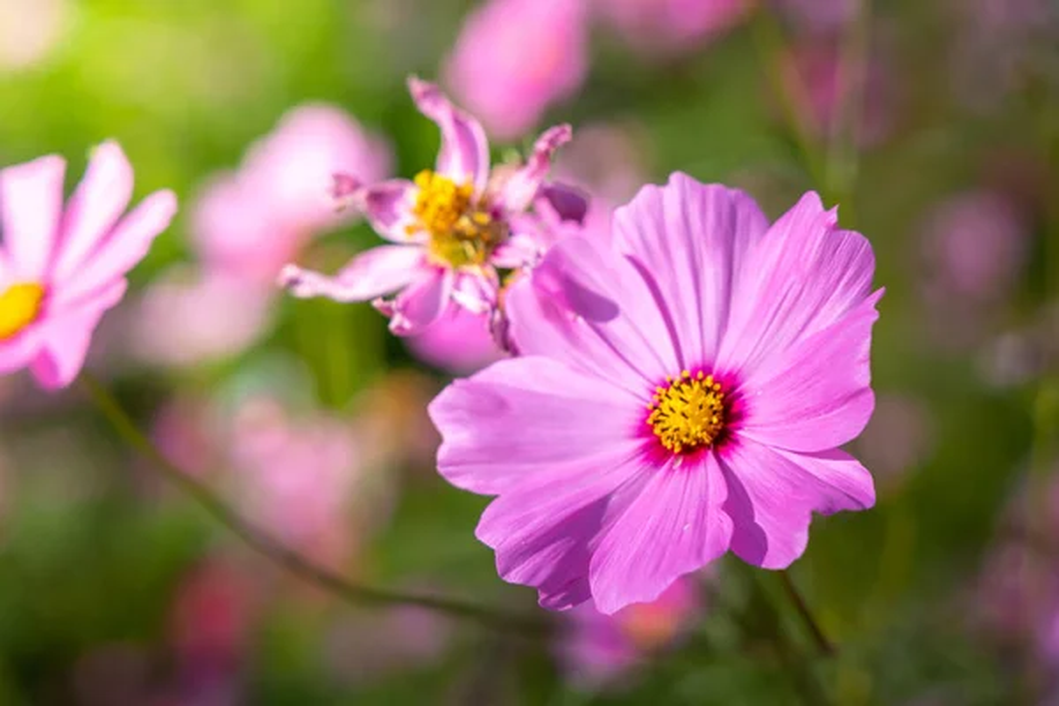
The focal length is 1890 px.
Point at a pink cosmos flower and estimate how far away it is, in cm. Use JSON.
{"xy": [669, 398], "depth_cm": 28.5}
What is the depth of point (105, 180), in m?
0.31
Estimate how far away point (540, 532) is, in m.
0.27
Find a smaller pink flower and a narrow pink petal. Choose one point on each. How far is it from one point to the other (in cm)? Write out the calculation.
Smaller pink flower: at (438, 226), depth ≈ 30.2 cm
Narrow pink petal: at (528, 422), depth ≈ 28.1 cm
Difference in the image plane ≈ 3.4 cm
Depth difference = 30.2 − 28.1 = 2.1 cm
Distance = √(difference in the image plane² + depth difference²) = √(3.4² + 2.1²) = 4.0 cm
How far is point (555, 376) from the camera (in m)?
0.28
